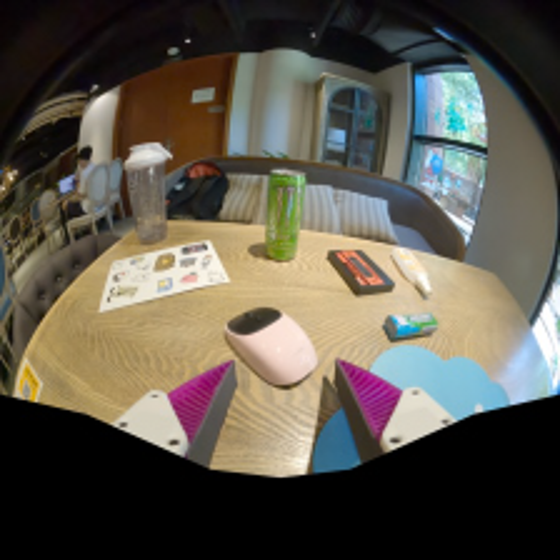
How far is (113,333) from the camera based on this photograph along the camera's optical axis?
209 millimetres

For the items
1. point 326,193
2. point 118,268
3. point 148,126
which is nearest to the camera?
point 118,268

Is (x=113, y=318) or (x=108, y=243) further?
(x=108, y=243)

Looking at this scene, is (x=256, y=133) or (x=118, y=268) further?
(x=256, y=133)

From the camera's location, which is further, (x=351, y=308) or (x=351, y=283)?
(x=351, y=283)

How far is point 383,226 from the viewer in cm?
102.1

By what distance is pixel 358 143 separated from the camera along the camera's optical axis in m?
2.164

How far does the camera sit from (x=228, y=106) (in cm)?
200.3

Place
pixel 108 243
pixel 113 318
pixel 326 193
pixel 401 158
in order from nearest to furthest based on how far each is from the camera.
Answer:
pixel 113 318, pixel 108 243, pixel 326 193, pixel 401 158

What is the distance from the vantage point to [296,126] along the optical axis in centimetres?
216.8

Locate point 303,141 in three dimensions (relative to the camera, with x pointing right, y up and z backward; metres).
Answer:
(0.284, 1.683, -2.271)

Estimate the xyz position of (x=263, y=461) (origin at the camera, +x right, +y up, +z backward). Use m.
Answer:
(-0.013, -0.145, -0.128)

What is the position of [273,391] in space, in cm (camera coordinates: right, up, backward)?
(-0.6, -10.5, -18.6)

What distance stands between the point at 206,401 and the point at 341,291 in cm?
26.6

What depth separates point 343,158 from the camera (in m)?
2.090

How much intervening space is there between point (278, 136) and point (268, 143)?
15.6 cm

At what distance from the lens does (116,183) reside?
2.044 meters

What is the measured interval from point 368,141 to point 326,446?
2923 millimetres

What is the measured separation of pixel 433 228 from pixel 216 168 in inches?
56.57

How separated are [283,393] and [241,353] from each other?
0.194 ft

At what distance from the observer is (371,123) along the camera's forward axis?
6.522ft

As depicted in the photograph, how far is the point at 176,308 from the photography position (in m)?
0.262

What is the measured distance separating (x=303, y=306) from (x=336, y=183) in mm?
1192
